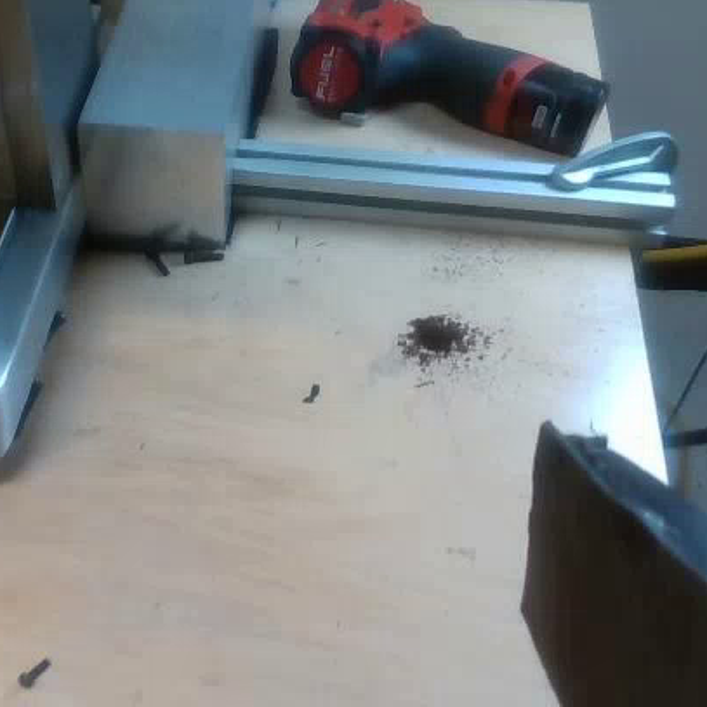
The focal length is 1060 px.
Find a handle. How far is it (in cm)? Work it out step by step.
Position in the image: (647, 151)
Opposite edges: (551, 174), (678, 147)
Size in the image = sqrt((678 - 551)^2 + (174 - 147)^2) = 130 px
Physical size ≈ 7.6 cm
Distance = focal length * physical size / size in the image = 1060 * 7.6 / 130 = 62.0 cm
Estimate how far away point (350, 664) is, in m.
0.423
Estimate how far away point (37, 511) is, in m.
0.477
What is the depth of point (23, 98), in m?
0.498
